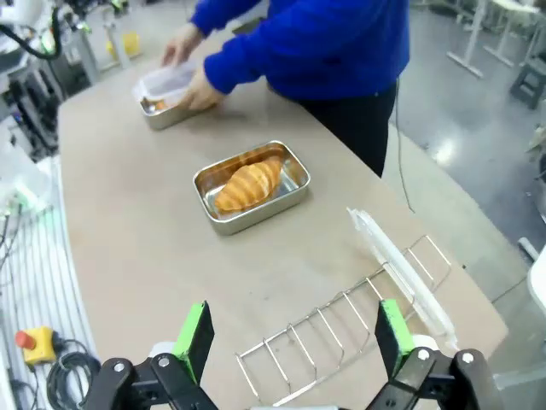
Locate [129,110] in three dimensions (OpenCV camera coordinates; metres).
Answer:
(-0.394, -0.281, 0.753)

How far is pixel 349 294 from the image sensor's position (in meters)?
0.457

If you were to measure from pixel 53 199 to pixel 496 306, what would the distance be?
190.3 cm

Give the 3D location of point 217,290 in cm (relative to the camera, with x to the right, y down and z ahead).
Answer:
(-8.7, 12.1, 47.0)

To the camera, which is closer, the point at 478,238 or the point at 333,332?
the point at 333,332

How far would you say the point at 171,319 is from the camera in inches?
17.51

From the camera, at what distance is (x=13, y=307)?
1.909 feet

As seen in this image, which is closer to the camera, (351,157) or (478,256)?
(351,157)

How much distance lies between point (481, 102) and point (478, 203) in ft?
3.983

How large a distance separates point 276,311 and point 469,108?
2.507 m

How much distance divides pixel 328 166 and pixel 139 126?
0.475m

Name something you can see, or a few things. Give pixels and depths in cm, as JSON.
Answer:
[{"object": "uncovered container", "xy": [252, 190], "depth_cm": 53.7}]

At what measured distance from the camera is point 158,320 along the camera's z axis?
44.5 cm

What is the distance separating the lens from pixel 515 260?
4.388ft

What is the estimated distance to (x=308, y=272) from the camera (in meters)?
0.481

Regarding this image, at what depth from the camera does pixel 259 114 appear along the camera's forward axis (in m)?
0.702

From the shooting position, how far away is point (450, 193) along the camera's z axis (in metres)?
1.618

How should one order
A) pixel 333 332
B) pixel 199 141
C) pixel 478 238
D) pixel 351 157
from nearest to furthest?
pixel 333 332 < pixel 351 157 < pixel 199 141 < pixel 478 238
